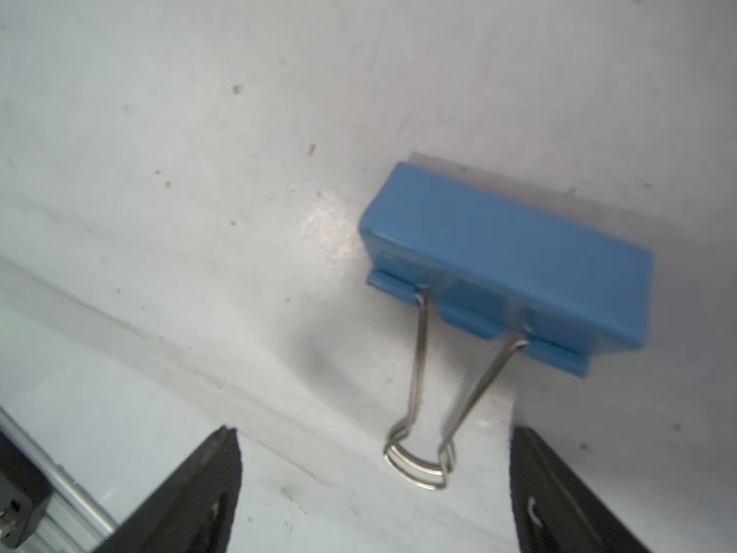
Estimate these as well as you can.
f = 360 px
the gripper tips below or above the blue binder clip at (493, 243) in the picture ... below
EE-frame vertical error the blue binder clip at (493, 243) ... 5.8 cm up
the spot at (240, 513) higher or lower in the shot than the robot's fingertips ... lower
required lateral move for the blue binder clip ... right
